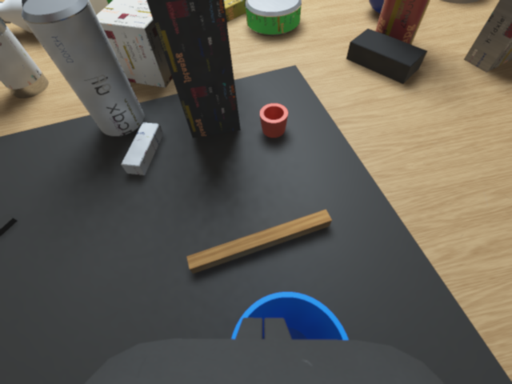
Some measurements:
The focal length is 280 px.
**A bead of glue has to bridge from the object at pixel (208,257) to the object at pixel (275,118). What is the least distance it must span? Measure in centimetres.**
10.6 centimetres

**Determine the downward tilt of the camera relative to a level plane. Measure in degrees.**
57°

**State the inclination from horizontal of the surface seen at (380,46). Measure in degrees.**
0°

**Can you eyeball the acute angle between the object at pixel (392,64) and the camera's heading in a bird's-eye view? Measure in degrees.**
42°

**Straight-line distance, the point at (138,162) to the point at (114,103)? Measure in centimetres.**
6.7 centimetres

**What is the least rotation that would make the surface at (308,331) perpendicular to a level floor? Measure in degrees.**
13°

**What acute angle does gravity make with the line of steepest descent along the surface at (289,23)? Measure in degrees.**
0°

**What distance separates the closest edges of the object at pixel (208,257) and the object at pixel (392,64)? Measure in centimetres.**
22.3 centimetres

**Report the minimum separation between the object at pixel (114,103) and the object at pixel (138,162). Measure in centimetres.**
1.1 centimetres

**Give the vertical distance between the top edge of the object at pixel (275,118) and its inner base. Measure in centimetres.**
2.1 centimetres

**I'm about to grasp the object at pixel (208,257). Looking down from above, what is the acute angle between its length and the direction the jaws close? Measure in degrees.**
20°

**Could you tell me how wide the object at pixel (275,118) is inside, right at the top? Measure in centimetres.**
2.2 centimetres

